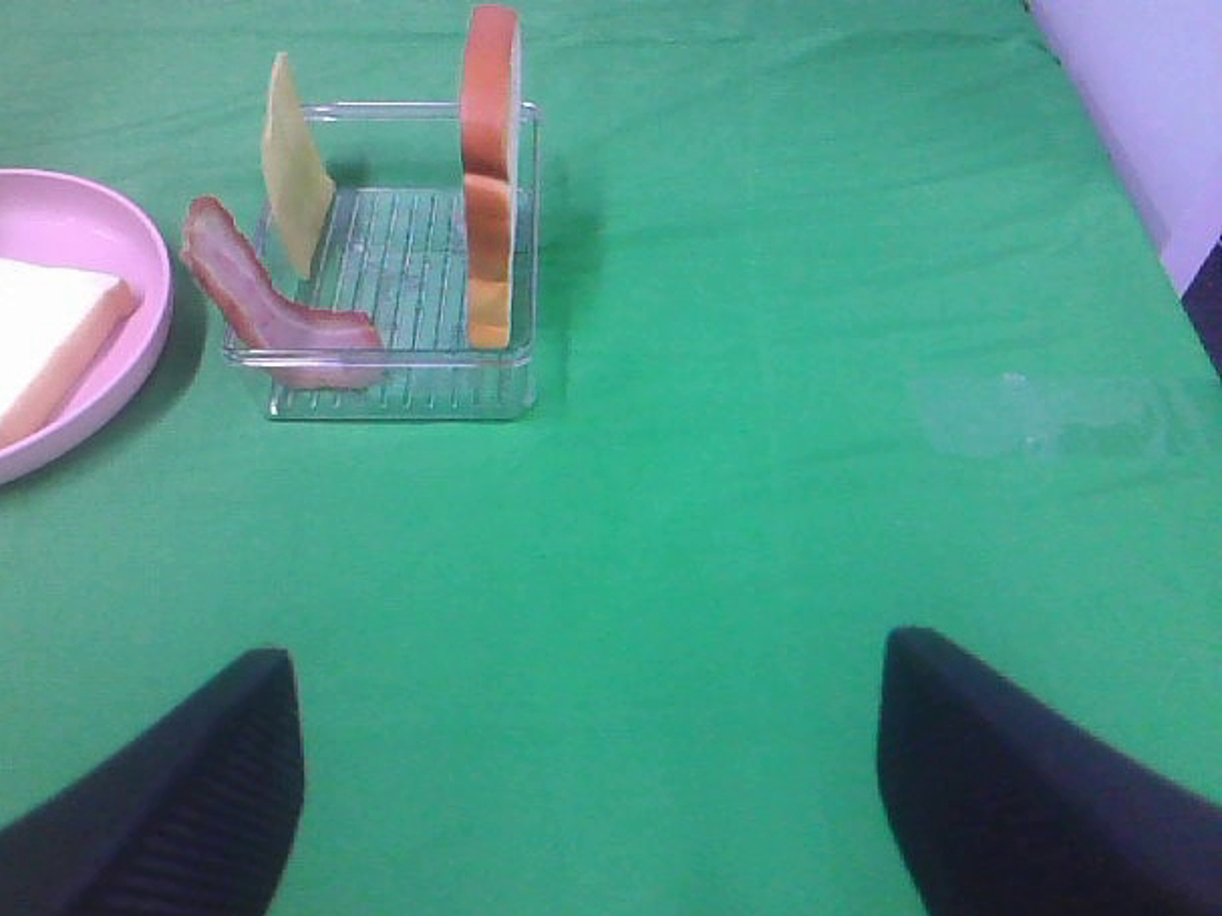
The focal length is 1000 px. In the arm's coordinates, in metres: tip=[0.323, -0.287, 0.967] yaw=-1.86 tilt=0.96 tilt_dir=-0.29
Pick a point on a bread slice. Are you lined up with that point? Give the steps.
Bread slice: pixel (21, 327)
Going straight down, the gripper lands: below the picture
Gap right in the picture: about -0.245 m
Gap up in the picture: about 0.264 m
Picture right, in the arm's axes = (cos(yaw), sin(yaw)) = (cos(-1.86), sin(-1.86)) = (-0.285, -0.958)
Picture up, in the arm's axes = (-sin(yaw), cos(yaw)) = (0.958, -0.285)
Move = gap right * picture right + gap up * picture up = -0.245 * (-0.285, -0.958) + 0.264 * (0.958, -0.285) = (0.323, 0.159) m
Goal = tip + move = (0.323, -0.287) + (0.323, 0.159) = (0.646, -0.128) m
Length of the move = sqrt(0.323^2 + 0.159^2) = 0.360 m
Lined up (within 0.02 m)? 0.360 >= 0.02, so no
